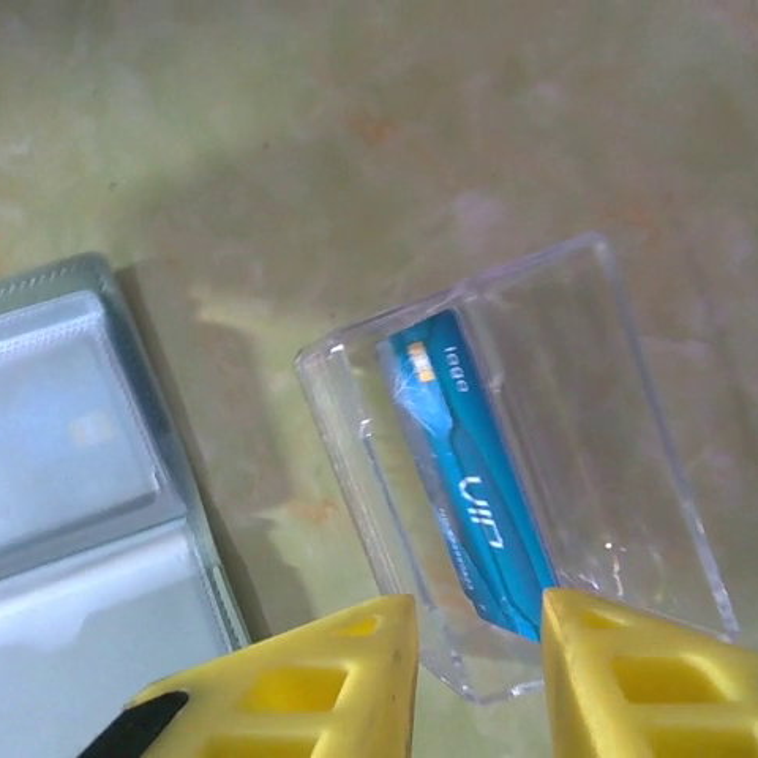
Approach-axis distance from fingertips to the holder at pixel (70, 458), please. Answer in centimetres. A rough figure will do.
8
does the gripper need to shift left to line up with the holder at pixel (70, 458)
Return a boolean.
True
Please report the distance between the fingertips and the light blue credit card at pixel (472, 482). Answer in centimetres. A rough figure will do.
6
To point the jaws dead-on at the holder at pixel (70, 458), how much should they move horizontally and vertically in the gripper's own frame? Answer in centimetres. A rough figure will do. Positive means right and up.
(-12, -2)
